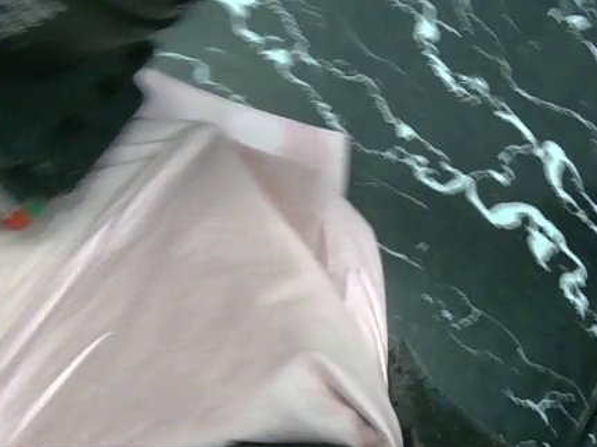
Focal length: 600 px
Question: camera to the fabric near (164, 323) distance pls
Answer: 16.3 cm

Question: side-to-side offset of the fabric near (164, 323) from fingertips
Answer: 5.9 cm left

